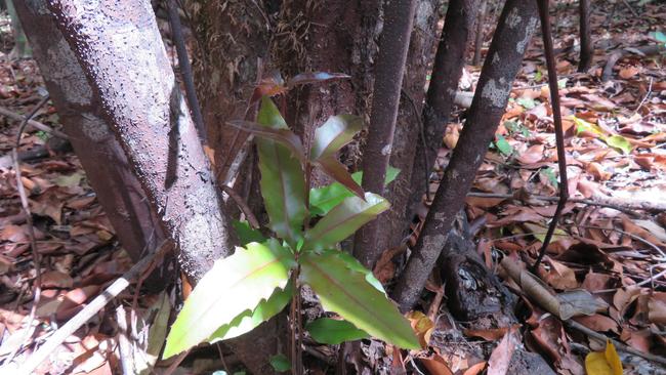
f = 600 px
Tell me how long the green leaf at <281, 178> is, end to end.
6.2 inches.
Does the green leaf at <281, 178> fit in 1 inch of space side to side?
Nope.
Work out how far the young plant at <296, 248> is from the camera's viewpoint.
24.4 inches.
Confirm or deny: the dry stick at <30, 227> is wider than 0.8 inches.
Nope.
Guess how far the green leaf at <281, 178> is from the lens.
24.5 inches.
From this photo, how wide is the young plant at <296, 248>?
9.3 inches.
